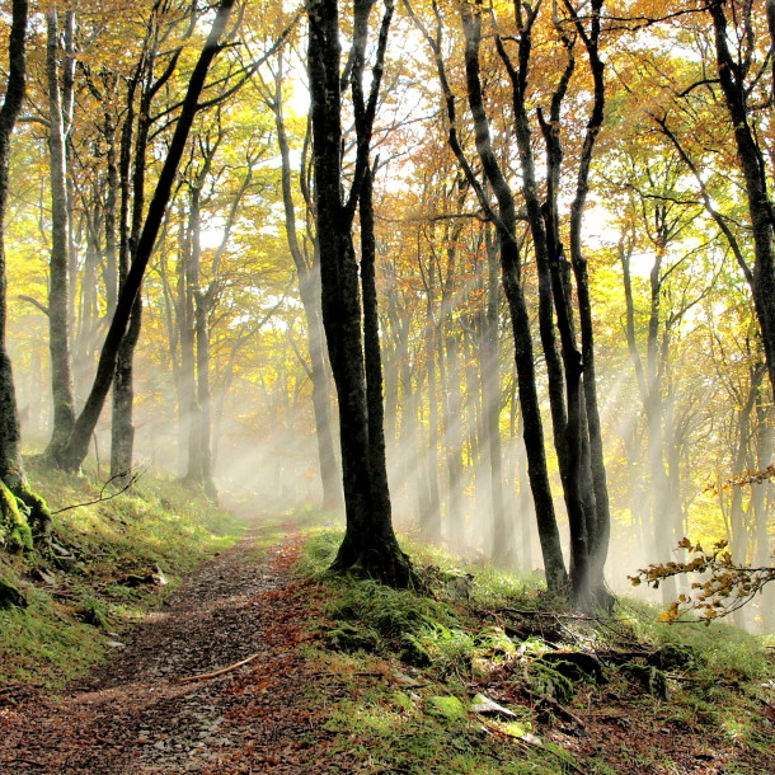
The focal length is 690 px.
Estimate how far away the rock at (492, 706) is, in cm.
548.0
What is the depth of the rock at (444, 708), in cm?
512.5
